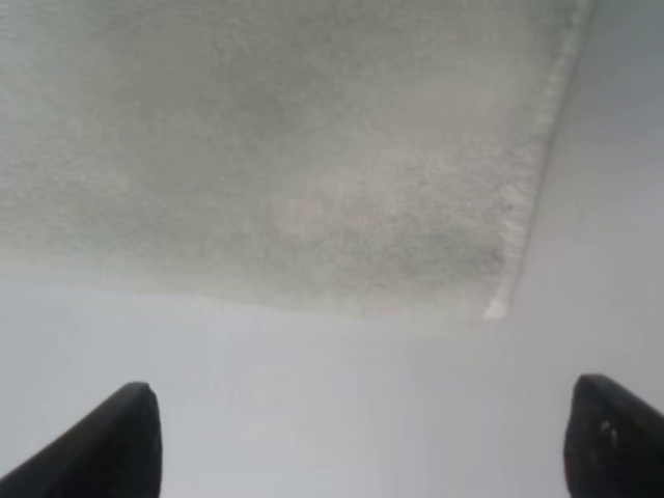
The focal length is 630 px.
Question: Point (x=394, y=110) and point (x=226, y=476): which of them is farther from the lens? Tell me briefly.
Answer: Of point (x=394, y=110) and point (x=226, y=476), the more remote from the camera is point (x=226, y=476).

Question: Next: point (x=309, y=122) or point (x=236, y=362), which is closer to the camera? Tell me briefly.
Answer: Of point (x=309, y=122) and point (x=236, y=362), nearest the camera position is point (x=309, y=122).

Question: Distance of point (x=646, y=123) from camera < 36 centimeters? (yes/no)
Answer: yes

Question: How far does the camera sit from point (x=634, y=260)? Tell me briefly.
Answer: The distance from the camera to point (x=634, y=260) is 16.6 centimeters.

